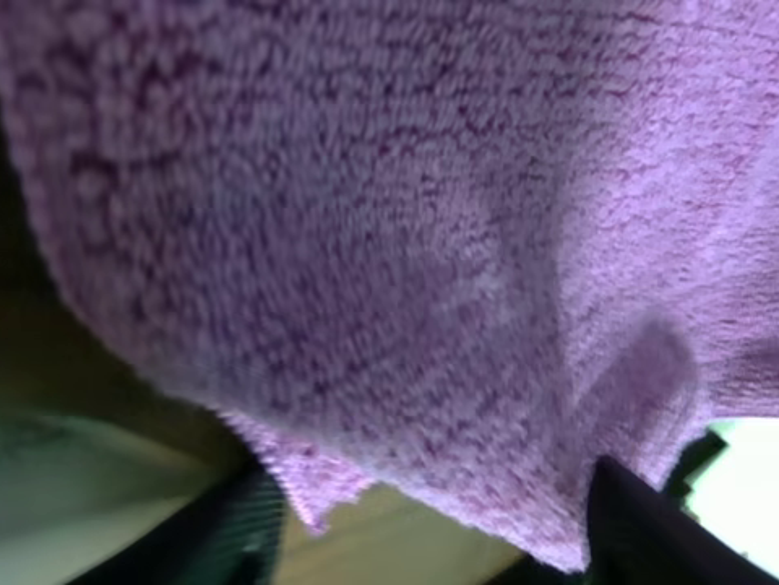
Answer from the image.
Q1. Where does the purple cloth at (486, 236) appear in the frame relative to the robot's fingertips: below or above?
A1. above

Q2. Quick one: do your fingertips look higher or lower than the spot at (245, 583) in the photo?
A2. higher

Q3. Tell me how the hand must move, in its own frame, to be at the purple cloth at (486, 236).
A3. 1.1 centimetres right, then 4.1 centimetres up, then 1.5 centimetres forward

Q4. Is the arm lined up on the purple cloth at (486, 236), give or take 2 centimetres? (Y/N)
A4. N

